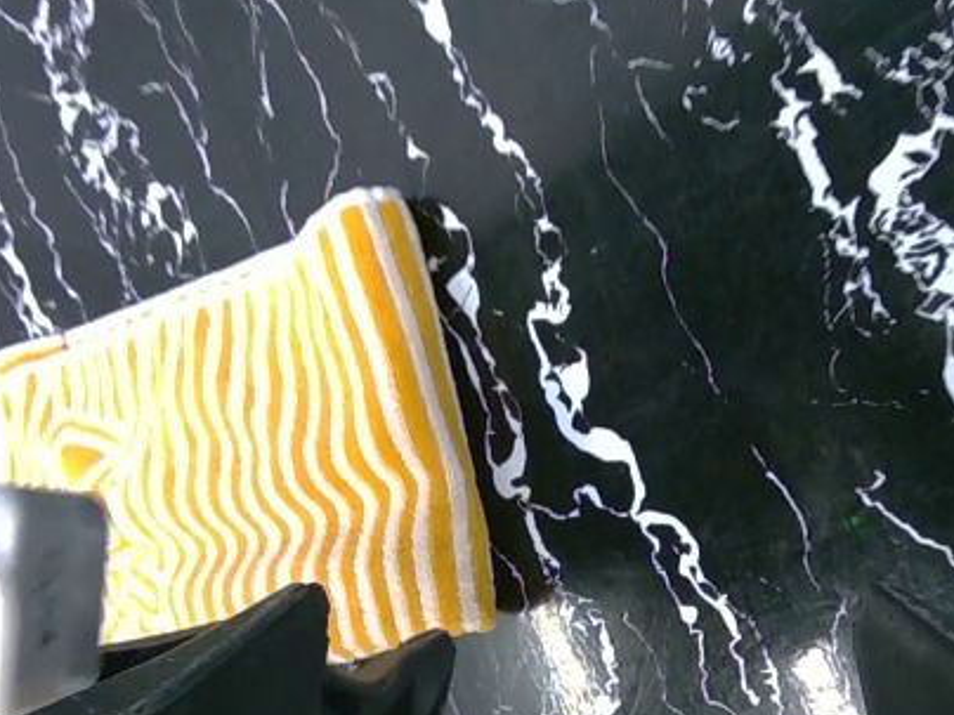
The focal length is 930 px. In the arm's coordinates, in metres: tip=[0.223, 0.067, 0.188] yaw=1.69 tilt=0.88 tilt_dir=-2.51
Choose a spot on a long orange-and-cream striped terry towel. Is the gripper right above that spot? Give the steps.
Long orange-and-cream striped terry towel: pixel (263, 425)
Where the gripper would land: (876, 482)
Gap right in the picture ~ -0.257 m
Gap up in the picture ~ 0.014 m
Picture right, in the arm's axes = (cos(yaw), sin(yaw)) = (cos(1.69), sin(1.69)) = (-0.119, 0.993)
Picture up, in the arm's axes = (-sin(yaw), cos(yaw)) = (-0.993, -0.119)
Move = gap right * picture right + gap up * picture up = -0.257 * (-0.119, 0.993) + 0.014 * (-0.993, -0.119) = (0.017, -0.257) m
Goal = tip + move = (0.223, 0.067) + (0.017, -0.257) = (0.240, -0.190) m
Distance to move = sqrt(0.017**2 + (-0.257)**2) = 0.258 m
Lined up (within 0.02 m)? 0.258 >= 0.02, so no
